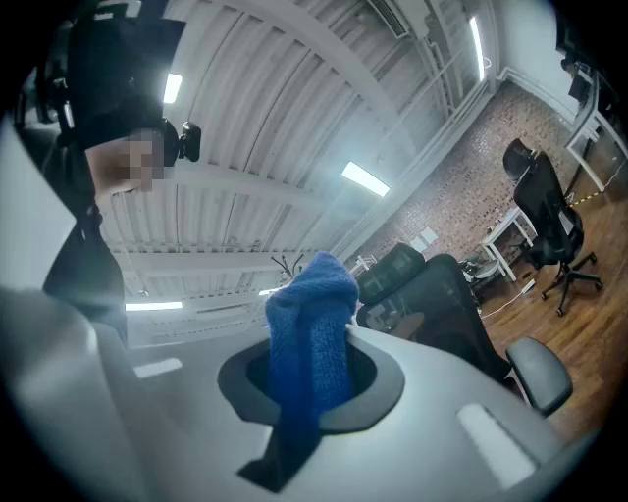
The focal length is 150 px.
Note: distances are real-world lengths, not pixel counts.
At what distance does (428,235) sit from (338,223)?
1952 millimetres

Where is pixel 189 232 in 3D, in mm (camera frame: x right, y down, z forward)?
(-1922, -260, 1872)

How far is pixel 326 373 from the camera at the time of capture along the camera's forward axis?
0.230 feet

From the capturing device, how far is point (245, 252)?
2858 mm

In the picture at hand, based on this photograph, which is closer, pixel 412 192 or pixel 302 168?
pixel 302 168

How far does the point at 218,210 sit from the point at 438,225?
3740mm

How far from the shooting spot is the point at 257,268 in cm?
291.0

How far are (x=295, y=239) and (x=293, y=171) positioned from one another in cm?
161.1

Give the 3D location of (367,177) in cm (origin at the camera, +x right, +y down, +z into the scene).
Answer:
(70.0, -96.2, 181.0)

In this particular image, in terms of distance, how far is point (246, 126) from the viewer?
4.014 feet

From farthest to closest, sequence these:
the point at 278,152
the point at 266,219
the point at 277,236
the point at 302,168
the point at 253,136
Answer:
1. the point at 277,236
2. the point at 266,219
3. the point at 302,168
4. the point at 278,152
5. the point at 253,136

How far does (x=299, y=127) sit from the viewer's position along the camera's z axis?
1.47m

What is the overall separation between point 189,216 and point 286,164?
152.4 centimetres

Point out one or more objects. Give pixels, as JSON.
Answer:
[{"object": "cloth", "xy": [312, 333]}]

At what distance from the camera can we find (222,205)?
6.035ft

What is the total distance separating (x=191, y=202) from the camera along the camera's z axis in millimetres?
1560

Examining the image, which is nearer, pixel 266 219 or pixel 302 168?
pixel 302 168

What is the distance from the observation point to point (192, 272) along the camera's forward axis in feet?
6.86
